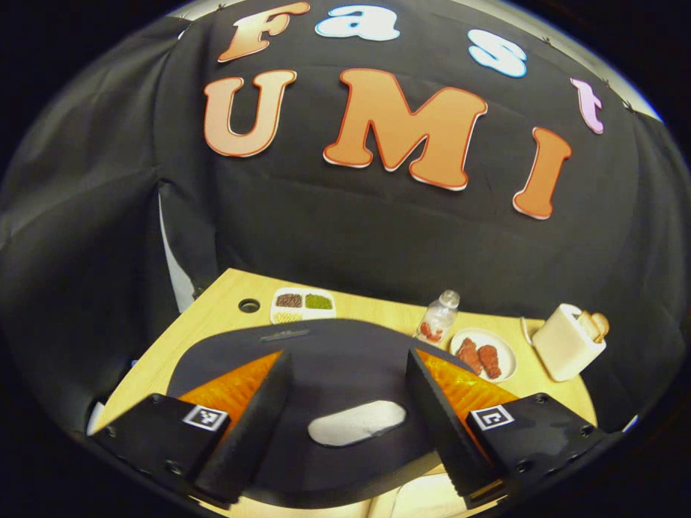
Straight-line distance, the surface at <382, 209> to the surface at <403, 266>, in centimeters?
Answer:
roughly 18.9 cm
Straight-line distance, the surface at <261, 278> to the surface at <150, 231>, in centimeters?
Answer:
roughly 51.5 cm
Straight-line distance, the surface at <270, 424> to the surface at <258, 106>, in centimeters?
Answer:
roughly 72.2 cm
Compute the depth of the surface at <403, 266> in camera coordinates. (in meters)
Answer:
roughly 0.647 m
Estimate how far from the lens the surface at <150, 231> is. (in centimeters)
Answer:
roughly 69.2 cm
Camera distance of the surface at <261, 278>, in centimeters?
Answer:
roughly 74.3 cm
